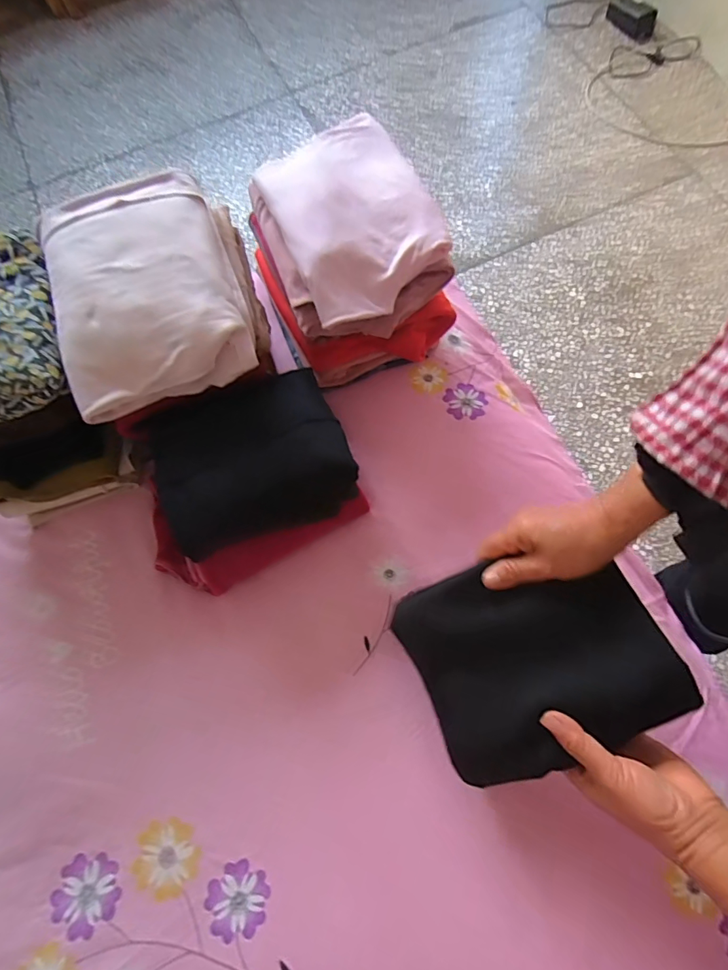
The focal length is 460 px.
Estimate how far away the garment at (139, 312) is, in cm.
49.1
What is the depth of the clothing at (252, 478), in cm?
50.2
